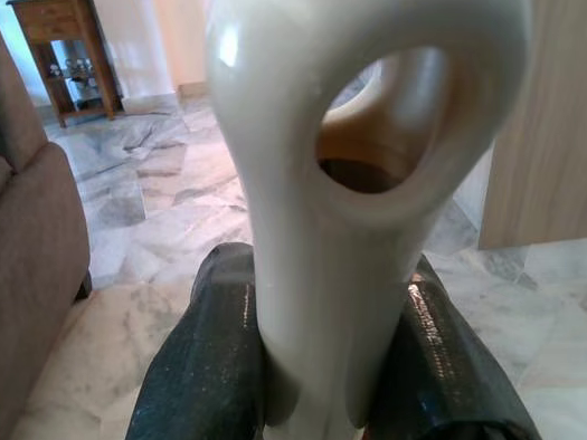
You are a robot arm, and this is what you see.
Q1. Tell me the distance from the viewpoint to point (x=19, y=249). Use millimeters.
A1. 896 millimeters or so.

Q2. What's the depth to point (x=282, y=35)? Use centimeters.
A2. That's 4.9 centimeters.

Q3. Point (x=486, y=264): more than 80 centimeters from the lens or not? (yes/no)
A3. yes

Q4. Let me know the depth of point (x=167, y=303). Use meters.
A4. It's about 1.231 meters away.

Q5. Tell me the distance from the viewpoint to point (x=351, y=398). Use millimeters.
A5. I'd say 69 millimeters.

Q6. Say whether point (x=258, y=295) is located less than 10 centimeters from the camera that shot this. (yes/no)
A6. yes

